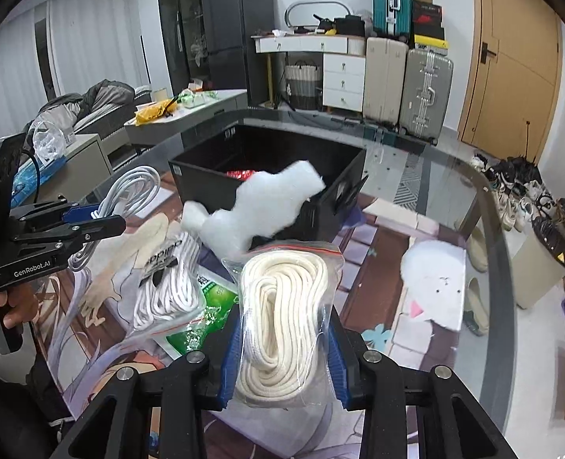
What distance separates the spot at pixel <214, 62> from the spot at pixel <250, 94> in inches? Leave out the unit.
23.0
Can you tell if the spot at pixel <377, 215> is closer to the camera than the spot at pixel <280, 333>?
no
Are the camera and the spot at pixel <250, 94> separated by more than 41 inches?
yes
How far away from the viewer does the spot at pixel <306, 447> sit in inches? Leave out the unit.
4.2
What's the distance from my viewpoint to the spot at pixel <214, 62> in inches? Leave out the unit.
78.6
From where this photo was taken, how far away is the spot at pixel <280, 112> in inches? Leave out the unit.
23.2
